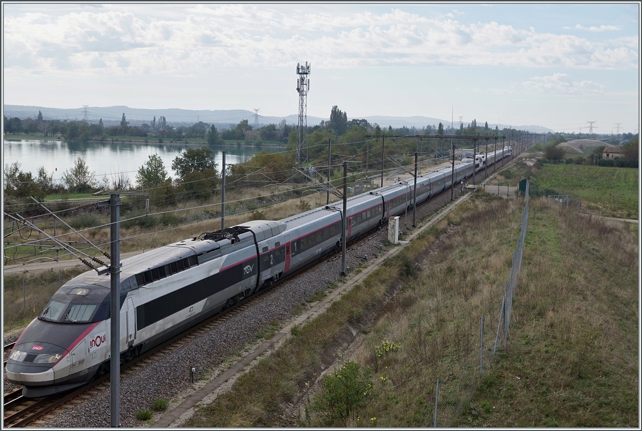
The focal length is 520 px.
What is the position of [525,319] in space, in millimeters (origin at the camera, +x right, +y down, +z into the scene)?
(6250, 3178, 15742)

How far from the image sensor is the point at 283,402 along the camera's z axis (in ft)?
44.1

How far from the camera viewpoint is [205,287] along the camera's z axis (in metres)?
17.2

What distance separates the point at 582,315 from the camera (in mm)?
15898

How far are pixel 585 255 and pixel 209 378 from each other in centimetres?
2221

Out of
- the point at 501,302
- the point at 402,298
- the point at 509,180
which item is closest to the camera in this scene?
the point at 501,302

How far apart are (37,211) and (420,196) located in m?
32.7

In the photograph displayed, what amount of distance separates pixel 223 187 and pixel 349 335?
10585mm

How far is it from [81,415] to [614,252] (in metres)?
30.9

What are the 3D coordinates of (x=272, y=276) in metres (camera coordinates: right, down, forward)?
(-2.10, 2.62, 22.06)

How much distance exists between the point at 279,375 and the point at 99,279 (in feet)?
18.4

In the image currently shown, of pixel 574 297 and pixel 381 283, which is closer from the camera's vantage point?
pixel 574 297

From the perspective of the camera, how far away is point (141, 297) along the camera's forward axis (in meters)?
14.3

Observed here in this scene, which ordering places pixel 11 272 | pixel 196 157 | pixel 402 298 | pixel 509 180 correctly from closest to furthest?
pixel 402 298 → pixel 11 272 → pixel 196 157 → pixel 509 180

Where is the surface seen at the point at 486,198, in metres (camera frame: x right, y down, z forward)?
(17.26, -1.76, 53.72)

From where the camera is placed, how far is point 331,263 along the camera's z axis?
2762 centimetres

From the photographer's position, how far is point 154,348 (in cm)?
1574

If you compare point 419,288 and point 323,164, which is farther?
point 323,164

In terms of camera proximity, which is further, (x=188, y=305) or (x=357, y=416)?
(x=188, y=305)

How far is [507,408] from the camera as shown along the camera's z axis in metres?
11.1

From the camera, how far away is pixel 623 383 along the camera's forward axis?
1182 centimetres

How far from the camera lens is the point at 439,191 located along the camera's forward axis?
2195 inches

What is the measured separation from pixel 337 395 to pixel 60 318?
23.5 ft
